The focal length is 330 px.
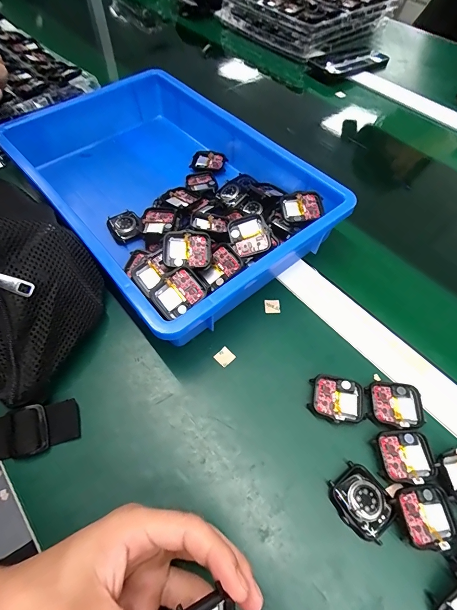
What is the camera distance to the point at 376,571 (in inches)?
9.09

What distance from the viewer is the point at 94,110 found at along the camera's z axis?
455 millimetres

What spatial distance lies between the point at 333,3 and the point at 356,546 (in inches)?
36.16

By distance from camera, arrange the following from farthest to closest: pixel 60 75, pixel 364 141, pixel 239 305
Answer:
1. pixel 364 141
2. pixel 60 75
3. pixel 239 305

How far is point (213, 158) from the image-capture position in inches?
17.87

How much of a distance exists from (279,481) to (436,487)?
0.119 m

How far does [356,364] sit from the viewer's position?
1.019 ft

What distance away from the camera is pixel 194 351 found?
31.5 centimetres

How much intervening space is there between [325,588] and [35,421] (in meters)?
0.250

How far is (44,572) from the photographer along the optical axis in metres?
0.181

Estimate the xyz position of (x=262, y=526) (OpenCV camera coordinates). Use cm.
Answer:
(2.5, 16.5, 24.4)

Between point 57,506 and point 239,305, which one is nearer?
point 57,506

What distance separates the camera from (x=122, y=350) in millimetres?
318

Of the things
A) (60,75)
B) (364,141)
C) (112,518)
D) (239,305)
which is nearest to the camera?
(112,518)

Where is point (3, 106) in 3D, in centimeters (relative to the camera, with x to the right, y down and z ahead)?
(-29.3, -25.9, 42.9)

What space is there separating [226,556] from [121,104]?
0.541 m

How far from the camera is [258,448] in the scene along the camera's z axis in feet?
0.895

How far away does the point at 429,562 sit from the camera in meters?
0.233

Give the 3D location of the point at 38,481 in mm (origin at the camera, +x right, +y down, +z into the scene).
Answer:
(-150, 140, 261)

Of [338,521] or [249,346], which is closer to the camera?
[338,521]

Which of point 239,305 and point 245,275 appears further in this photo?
point 239,305

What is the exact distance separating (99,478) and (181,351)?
122 millimetres

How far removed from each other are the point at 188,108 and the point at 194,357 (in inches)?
16.69
